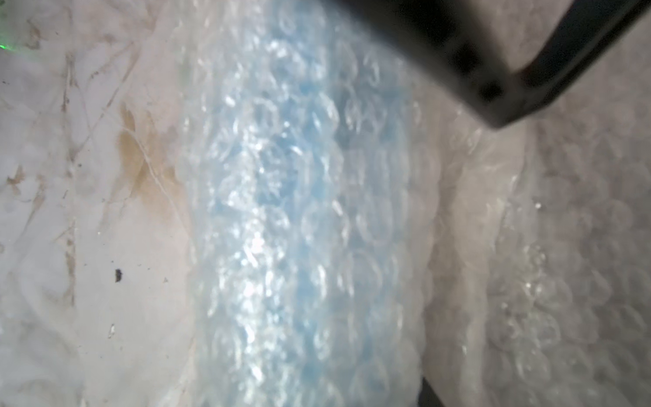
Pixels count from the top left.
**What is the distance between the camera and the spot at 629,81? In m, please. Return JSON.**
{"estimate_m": 0.097}

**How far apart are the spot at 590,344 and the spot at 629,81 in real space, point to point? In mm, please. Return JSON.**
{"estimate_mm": 80}

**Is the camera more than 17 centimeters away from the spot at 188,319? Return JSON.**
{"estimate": false}

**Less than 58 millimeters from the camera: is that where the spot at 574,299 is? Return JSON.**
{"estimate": false}

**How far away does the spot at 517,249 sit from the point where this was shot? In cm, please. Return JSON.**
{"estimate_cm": 9.8}

